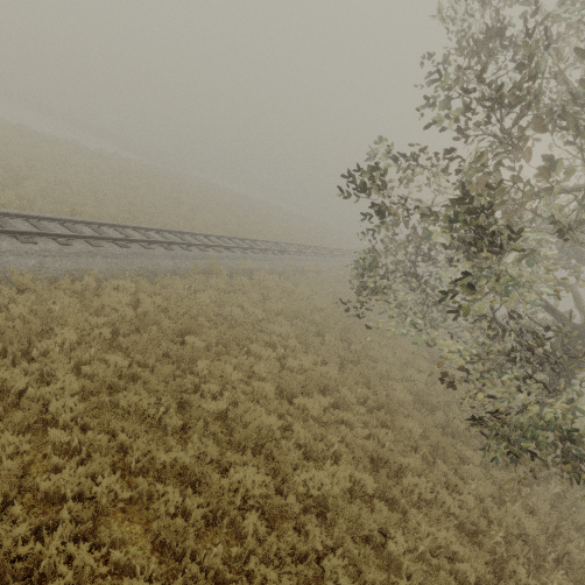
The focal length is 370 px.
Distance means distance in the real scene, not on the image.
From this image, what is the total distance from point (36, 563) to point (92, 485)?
3.94 feet

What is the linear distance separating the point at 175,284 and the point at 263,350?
14.4 ft

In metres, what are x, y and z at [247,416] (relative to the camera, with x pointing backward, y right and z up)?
(-7.37, -0.90, -2.52)

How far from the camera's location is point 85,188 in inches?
838

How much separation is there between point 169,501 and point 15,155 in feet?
81.1

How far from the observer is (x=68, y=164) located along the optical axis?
986 inches

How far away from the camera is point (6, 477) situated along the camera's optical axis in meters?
4.63

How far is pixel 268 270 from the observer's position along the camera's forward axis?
19.3m

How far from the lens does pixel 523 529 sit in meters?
7.83

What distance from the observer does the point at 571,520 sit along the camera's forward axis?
9026 millimetres

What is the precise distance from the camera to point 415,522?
22.4 feet

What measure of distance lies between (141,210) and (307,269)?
10.3 m

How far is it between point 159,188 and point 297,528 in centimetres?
3072

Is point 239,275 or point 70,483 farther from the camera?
point 239,275

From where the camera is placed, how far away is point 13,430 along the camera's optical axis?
18.6ft

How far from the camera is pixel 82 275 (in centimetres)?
1091

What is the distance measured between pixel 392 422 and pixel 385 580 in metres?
4.22

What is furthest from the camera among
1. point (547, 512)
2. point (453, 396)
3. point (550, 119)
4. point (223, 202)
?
point (223, 202)

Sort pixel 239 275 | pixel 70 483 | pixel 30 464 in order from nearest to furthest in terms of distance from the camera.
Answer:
pixel 70 483
pixel 30 464
pixel 239 275

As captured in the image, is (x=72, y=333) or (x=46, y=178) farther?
(x=46, y=178)
